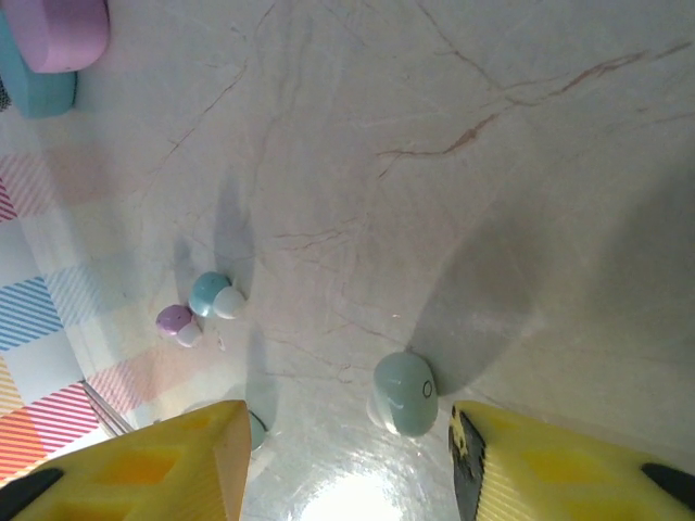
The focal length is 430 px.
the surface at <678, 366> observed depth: 6.9 cm
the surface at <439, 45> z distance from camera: 8.0 cm
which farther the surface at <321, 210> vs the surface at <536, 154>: the surface at <321, 210>
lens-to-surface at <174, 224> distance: 19.6 cm
